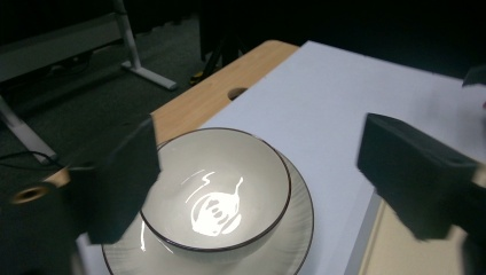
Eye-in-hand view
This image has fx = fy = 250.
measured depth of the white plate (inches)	7.9
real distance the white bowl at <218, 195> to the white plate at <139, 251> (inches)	3.4
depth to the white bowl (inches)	9.9
